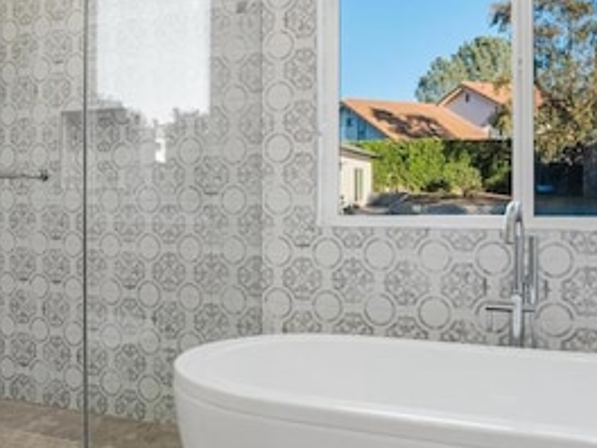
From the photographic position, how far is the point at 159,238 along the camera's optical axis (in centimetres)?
240

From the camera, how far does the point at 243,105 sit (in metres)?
2.74

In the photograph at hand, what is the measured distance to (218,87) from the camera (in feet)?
8.57

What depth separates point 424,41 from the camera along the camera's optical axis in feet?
9.05

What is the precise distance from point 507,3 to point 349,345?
1.44 m

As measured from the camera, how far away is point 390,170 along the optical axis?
9.22 feet

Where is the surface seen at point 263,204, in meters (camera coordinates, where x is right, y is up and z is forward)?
(-0.15, 0.09, 2.88)

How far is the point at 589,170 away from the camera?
2.54 meters

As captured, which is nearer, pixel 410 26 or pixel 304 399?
pixel 304 399

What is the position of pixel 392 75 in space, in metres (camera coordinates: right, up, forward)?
(0.39, 0.62, 2.81)

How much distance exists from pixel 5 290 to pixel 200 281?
708 mm

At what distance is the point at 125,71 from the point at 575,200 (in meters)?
1.69

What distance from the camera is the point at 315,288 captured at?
2.82 metres

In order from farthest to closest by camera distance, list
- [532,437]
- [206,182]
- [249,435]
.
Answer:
[206,182], [249,435], [532,437]

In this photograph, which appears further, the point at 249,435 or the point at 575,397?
the point at 575,397

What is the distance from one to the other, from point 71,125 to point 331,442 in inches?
51.1

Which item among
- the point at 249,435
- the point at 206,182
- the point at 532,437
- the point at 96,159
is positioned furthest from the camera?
the point at 206,182

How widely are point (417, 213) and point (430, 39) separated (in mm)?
711

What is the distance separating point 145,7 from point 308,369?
4.49 feet

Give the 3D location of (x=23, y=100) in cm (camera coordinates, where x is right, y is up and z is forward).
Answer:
(-96, 43, 232)

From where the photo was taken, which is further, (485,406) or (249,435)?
(485,406)

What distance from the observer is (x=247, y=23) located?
108 inches

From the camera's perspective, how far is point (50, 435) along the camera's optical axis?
234 cm
